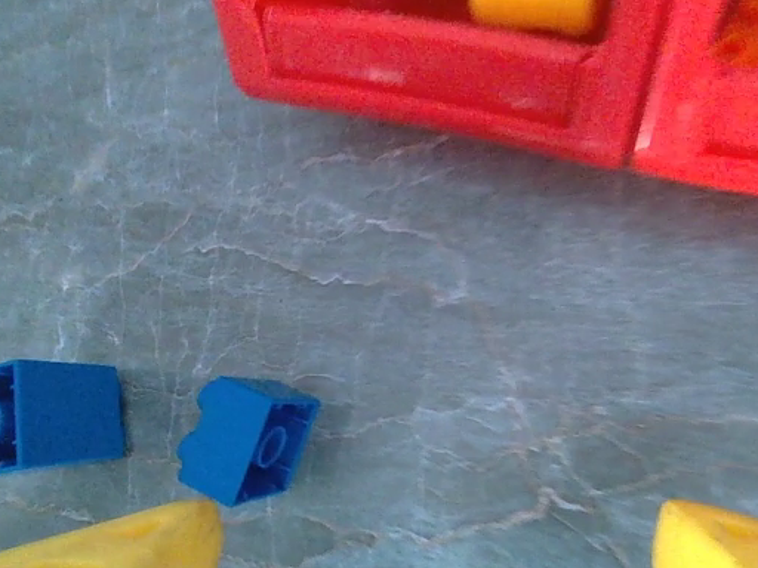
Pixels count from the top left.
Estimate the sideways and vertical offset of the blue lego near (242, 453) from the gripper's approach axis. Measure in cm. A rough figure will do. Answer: Left by 5 cm / down by 3 cm.
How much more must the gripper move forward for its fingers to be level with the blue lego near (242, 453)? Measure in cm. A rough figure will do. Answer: 6 cm.
